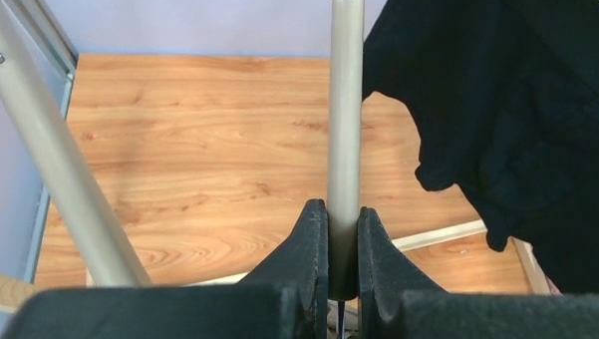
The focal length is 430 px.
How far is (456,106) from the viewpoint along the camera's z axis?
1.096 feet

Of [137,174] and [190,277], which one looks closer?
[190,277]

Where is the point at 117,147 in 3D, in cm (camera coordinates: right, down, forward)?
(-26.4, -3.3, 66.2)

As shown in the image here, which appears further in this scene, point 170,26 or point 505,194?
point 170,26

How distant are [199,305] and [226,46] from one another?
0.725 m

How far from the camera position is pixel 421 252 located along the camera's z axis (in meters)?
0.618

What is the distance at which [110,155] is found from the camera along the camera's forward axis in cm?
65.7

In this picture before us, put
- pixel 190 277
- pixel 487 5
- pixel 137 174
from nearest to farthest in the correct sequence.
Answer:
1. pixel 487 5
2. pixel 190 277
3. pixel 137 174

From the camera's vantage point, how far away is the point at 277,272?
0.089 m

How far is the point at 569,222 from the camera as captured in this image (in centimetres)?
32.1

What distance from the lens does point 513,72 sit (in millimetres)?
292

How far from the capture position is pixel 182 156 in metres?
0.661

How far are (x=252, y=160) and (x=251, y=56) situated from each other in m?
0.194

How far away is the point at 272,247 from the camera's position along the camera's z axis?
0.612 m

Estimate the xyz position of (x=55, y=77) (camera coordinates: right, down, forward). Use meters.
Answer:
(-0.370, -0.141, 0.697)

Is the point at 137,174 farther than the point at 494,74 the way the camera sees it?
Yes

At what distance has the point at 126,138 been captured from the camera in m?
0.669

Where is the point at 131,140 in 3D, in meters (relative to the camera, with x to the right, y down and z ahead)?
(-0.246, -0.044, 0.667)

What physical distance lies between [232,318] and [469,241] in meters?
0.655

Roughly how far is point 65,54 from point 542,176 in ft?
2.285

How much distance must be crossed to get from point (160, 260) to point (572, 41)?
1.760 ft

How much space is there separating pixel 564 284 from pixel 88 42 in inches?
28.60

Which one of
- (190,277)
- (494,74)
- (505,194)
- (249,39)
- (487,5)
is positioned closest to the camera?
(487,5)
